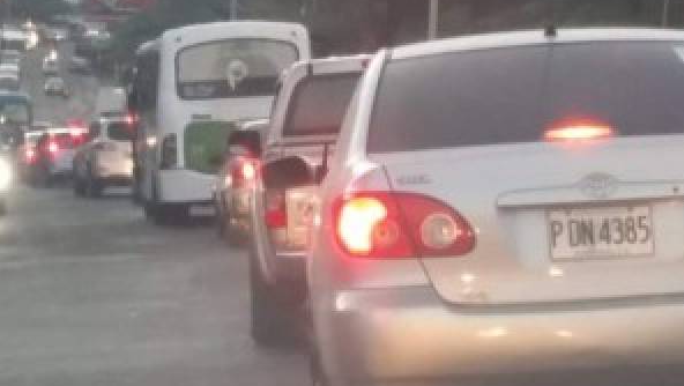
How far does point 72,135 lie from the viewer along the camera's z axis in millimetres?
63510

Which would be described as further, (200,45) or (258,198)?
(200,45)

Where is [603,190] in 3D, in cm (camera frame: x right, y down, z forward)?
(85, -1, 752)

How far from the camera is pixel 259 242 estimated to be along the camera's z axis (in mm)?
13635

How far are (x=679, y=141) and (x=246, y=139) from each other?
325 inches

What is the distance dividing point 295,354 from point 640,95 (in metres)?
5.31

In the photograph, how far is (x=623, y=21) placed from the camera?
6613 centimetres

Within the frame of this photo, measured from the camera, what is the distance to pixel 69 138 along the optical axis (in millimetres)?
63732

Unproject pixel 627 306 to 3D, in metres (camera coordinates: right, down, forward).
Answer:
(0.92, 0.36, 7.45)

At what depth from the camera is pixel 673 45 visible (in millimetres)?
8547

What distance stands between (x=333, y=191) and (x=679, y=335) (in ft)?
4.42

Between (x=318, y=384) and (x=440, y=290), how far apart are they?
3.77 ft

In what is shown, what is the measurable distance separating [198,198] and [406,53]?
940 inches

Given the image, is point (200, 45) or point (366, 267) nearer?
point (366, 267)

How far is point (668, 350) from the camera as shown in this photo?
24.4ft

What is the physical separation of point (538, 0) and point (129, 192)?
71.6 feet

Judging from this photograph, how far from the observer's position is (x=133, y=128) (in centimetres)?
3851

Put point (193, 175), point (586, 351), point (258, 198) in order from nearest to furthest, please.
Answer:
point (586, 351)
point (258, 198)
point (193, 175)

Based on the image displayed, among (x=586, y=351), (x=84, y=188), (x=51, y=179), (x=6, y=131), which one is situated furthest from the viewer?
(x=6, y=131)

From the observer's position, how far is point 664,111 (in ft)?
26.5

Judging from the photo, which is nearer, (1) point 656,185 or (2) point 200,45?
(1) point 656,185

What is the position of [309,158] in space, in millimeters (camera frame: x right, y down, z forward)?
(-203, -210, 14318)

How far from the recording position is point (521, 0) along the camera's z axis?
71.8 metres
